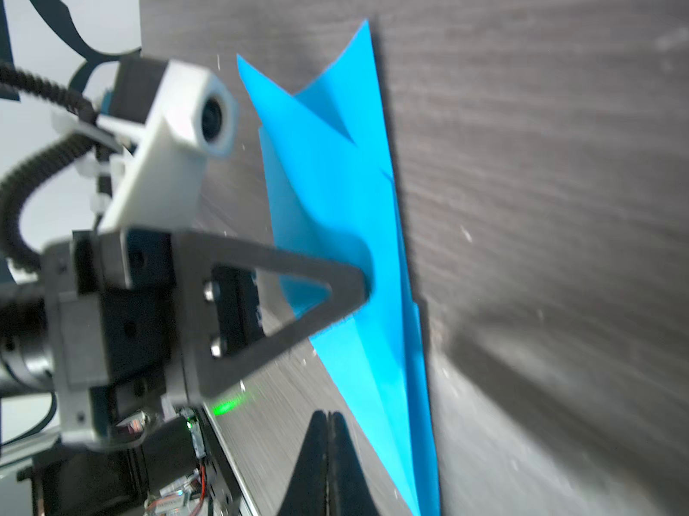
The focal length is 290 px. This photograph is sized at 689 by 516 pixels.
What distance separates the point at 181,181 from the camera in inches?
5.45

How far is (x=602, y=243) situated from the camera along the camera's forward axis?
0.074 metres

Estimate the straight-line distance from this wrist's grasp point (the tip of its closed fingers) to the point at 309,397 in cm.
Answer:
9.0

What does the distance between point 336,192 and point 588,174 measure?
8.7cm

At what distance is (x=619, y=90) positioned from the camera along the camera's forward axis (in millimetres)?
69

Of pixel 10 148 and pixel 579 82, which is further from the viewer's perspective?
pixel 10 148

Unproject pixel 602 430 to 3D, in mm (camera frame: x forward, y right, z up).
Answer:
(78, 67, -42)

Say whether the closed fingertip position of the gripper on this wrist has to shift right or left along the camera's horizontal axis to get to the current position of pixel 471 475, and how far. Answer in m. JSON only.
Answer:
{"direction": "right", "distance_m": 0.051}

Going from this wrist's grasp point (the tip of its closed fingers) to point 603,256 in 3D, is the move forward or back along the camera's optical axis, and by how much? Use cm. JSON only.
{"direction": "back", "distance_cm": 2.0}

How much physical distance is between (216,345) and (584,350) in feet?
0.390

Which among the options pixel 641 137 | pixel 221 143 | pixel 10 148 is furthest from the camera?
pixel 10 148

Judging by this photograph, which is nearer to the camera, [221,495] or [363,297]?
[363,297]

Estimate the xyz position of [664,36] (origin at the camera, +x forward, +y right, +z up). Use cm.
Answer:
(6.4, 6.6, 4.3)

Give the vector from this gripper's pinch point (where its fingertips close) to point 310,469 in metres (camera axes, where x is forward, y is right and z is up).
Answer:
(-0.026, -0.003, 0.004)

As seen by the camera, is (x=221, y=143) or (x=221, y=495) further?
(x=221, y=495)

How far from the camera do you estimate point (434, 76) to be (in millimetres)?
98

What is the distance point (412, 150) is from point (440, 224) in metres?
0.028

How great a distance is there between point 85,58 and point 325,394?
505 millimetres

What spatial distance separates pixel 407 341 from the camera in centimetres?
11.8

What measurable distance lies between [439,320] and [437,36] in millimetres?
90

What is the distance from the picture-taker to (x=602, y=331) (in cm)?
7.6

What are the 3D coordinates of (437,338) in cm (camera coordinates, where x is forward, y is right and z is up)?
(11.0, 3.4, -2.8)

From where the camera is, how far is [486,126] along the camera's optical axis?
89 mm

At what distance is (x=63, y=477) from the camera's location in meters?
0.250

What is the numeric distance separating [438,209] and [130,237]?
107 mm

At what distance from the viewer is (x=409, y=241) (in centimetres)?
11.3

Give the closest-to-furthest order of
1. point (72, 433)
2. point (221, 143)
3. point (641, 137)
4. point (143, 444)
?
1. point (641, 137)
2. point (72, 433)
3. point (221, 143)
4. point (143, 444)
